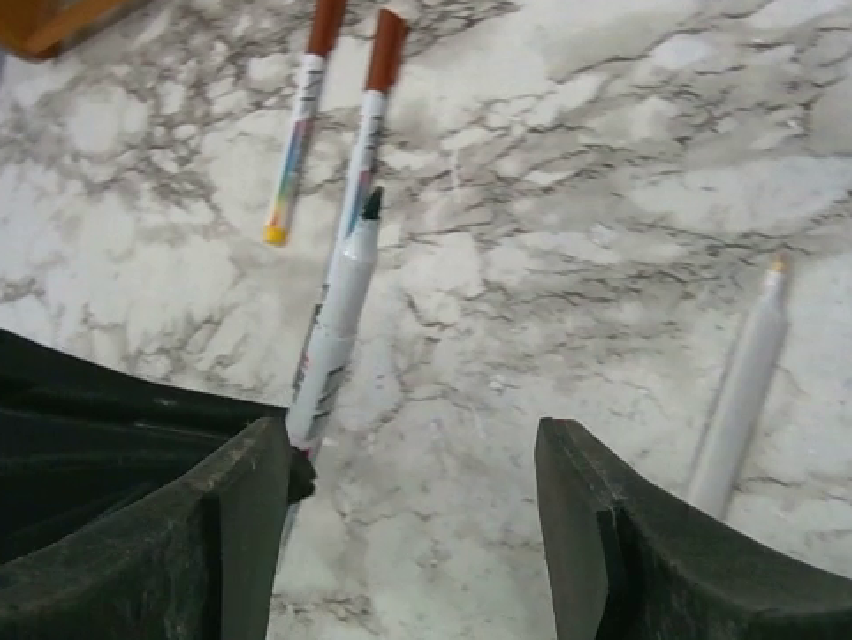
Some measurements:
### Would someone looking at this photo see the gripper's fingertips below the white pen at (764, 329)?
yes

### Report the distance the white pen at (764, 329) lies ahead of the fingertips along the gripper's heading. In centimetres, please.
7.4

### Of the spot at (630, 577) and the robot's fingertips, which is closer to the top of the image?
the robot's fingertips

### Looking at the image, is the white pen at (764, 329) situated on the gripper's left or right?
right

